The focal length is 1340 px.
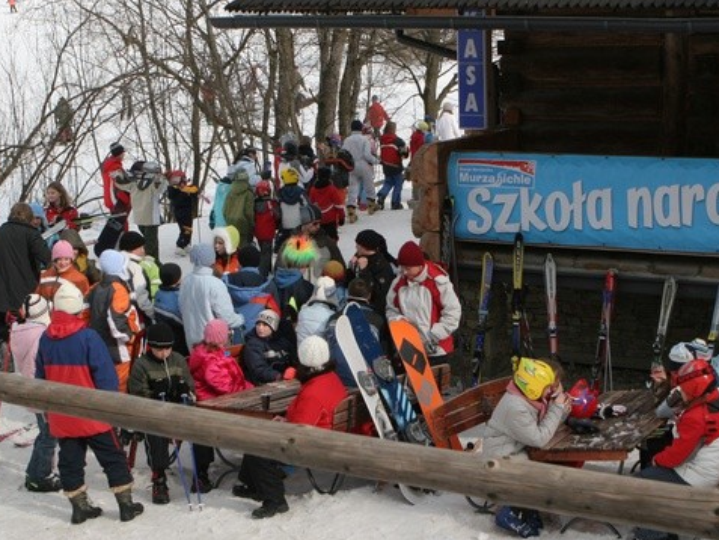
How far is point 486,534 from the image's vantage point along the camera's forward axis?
8626mm

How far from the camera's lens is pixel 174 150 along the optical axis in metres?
37.3

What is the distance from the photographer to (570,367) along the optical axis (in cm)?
1320

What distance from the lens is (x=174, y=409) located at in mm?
5333

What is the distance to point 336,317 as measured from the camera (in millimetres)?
10060

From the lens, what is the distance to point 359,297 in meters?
10.1

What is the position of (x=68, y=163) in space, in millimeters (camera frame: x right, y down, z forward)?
(-6357, -2325, 29351)

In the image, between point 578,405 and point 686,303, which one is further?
point 686,303

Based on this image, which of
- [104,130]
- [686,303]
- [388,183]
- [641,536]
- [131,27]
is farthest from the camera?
[104,130]

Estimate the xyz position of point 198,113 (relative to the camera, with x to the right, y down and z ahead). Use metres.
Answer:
(-3.65, -3.53, 30.27)

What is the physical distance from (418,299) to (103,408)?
5364 mm

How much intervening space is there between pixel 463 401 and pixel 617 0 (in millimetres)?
3520

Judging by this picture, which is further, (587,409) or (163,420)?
(587,409)

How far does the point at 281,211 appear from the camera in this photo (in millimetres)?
16260

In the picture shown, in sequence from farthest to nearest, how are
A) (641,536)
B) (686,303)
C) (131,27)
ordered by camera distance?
(131,27) > (686,303) > (641,536)

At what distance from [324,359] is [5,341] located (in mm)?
4456

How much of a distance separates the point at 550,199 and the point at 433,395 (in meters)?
2.78

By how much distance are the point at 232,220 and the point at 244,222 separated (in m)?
0.15

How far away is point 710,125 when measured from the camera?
12808 millimetres

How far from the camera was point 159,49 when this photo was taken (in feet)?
103

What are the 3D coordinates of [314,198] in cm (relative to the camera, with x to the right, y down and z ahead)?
(-58, -92, 1714)

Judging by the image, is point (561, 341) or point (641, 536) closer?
point (641, 536)

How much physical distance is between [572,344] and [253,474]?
4.88 meters
